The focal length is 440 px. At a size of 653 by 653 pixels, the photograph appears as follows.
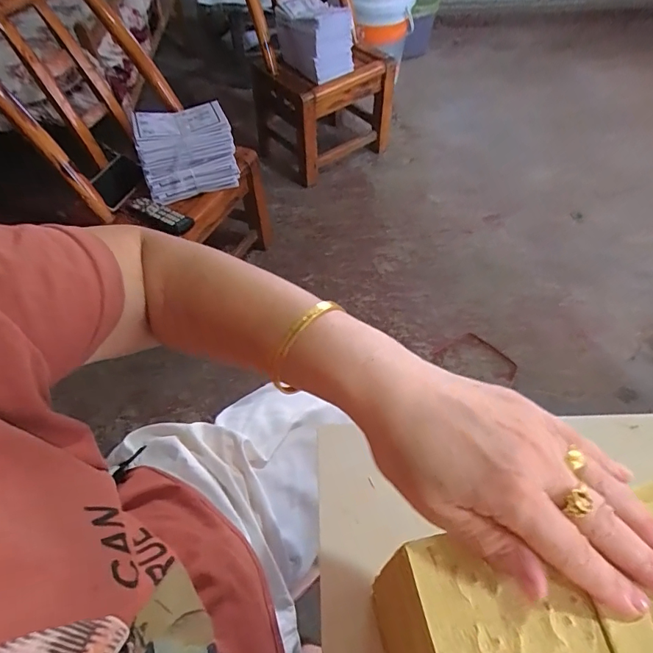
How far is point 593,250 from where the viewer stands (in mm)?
1398

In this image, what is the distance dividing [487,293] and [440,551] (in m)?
1.166

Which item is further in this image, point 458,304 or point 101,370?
point 458,304

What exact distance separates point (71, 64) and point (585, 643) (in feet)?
4.020

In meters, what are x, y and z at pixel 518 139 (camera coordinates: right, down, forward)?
(0.741, -0.724, 1.711)

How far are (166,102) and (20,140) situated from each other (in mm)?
381

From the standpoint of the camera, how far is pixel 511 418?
0.212m

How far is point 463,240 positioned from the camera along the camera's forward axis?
1.399 m

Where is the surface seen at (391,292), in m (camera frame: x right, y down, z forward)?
(0.195, -0.102, 1.324)

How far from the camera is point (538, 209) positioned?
153.2 centimetres

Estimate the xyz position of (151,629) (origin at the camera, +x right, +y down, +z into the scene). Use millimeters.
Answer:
(-110, 191, 279)

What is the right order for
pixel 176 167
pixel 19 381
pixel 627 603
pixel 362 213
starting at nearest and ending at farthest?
1. pixel 627 603
2. pixel 19 381
3. pixel 176 167
4. pixel 362 213

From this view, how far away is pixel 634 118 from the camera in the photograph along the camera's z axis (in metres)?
1.676

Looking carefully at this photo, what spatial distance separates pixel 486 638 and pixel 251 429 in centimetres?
39.9

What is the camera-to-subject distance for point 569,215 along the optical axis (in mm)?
1486

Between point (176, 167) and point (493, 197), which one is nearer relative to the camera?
point (176, 167)

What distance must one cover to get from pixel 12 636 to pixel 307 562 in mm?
415

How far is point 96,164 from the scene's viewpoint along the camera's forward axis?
3.470 feet

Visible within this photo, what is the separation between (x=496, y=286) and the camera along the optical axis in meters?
1.293

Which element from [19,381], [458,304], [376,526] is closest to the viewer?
[19,381]

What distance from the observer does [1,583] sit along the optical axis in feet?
0.631

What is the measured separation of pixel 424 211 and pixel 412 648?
1.405 metres
